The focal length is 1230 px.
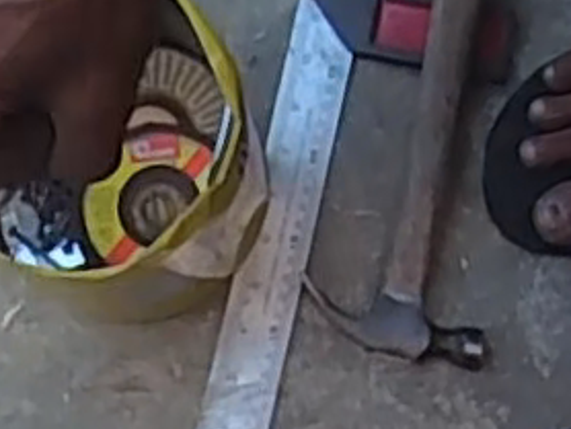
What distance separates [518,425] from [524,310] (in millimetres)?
60

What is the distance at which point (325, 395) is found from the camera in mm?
653

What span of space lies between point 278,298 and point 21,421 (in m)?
0.148

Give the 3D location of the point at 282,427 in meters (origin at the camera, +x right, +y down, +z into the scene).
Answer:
(-0.001, 0.112, 0.652)

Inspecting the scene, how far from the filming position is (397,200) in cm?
67.1

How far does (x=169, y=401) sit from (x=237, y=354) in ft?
0.140

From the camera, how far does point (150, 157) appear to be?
65.4 cm

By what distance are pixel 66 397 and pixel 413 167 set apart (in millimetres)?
221

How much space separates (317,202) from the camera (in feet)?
2.196

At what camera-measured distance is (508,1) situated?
2.230ft

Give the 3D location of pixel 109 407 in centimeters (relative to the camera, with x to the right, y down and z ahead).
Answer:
(-9.2, 10.1, 65.8)

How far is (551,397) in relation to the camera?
0.643 meters

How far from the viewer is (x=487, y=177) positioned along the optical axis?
64.8 cm

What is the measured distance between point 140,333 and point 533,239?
0.215 meters

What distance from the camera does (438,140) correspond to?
2.128 feet

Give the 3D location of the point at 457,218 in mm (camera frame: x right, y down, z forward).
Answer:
(93, 2, 663)

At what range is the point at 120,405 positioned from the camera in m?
0.657

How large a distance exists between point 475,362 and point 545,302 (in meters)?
0.052
